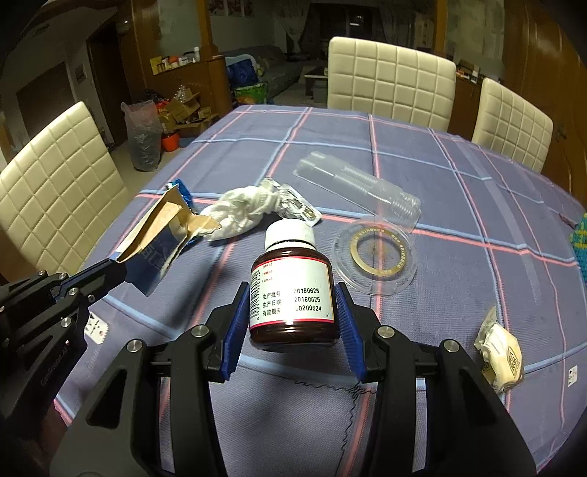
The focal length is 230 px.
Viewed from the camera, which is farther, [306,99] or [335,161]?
[306,99]

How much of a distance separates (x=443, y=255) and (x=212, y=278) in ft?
0.786

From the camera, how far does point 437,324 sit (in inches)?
6.25

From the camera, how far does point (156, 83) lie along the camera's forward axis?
5.717ft

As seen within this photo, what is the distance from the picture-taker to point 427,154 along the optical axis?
1.141 feet

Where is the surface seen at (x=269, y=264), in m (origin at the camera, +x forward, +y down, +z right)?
(0.105, 0.014, -0.011)

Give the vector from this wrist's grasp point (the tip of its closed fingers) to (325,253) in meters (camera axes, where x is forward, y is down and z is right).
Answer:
(0.087, -0.019, 0.031)

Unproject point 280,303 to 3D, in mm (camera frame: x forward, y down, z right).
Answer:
(91, 29, -5)

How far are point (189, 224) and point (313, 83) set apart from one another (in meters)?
3.332

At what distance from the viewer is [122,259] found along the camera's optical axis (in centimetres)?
11.4

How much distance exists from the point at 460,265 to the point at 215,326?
0.795ft

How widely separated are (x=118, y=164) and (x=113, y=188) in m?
2.380

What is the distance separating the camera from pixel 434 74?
1.423 feet

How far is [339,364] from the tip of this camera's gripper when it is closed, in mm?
72

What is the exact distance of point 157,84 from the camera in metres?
1.752

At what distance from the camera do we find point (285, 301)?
0.301ft

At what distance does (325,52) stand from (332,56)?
18.908ft

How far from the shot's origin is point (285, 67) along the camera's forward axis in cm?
352.2

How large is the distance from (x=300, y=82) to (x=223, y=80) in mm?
2494

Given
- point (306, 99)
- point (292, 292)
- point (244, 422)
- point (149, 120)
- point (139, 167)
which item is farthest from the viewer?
point (306, 99)

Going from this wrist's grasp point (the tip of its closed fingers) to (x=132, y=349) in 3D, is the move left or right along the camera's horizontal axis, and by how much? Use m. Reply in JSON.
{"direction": "left", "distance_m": 0.059}

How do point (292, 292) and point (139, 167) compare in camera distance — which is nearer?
point (292, 292)

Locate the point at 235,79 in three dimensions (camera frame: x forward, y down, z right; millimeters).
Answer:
(2122, -1818, -673)

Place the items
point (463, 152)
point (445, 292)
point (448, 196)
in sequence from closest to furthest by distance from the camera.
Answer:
1. point (445, 292)
2. point (448, 196)
3. point (463, 152)

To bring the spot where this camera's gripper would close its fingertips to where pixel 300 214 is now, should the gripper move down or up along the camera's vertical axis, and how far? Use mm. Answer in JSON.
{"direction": "up", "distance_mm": 57}

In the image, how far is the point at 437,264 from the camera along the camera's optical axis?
200 mm

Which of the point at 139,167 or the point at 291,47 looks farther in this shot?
the point at 291,47
